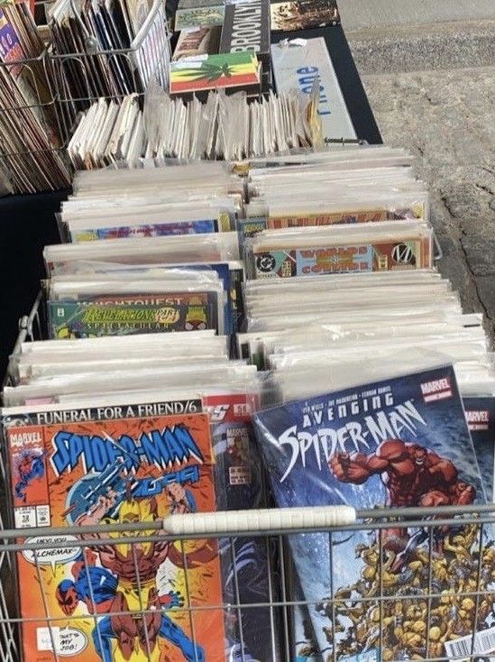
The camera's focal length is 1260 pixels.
Along the viewing direction, how far away is the comic book at (325, 218)?
It's roughly 117.0 centimetres from the lens.
